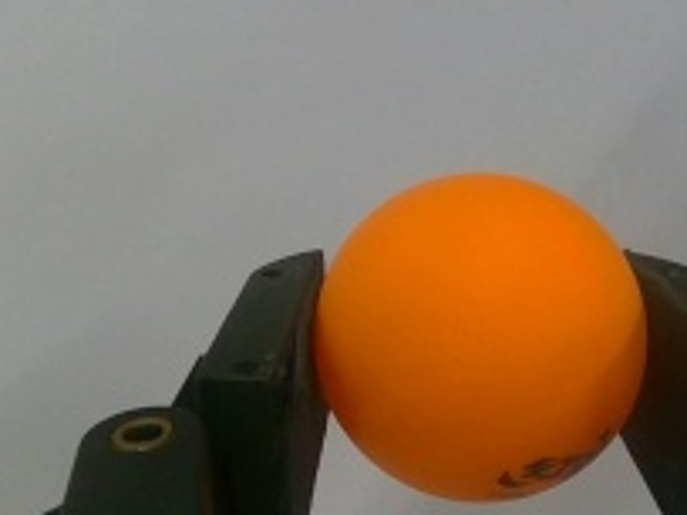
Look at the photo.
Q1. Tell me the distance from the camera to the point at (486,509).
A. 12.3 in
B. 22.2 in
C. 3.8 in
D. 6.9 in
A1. D.

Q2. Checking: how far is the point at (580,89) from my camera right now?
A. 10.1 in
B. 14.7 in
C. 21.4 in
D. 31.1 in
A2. A.

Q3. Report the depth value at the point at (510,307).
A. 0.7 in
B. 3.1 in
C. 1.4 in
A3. B.

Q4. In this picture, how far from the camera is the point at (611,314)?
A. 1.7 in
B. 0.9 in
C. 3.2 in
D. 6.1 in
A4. C.

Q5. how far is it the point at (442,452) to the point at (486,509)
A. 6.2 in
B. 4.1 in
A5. B.

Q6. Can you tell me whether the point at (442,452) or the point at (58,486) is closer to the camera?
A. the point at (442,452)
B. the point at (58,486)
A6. A.

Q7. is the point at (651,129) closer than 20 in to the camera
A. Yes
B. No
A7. A.

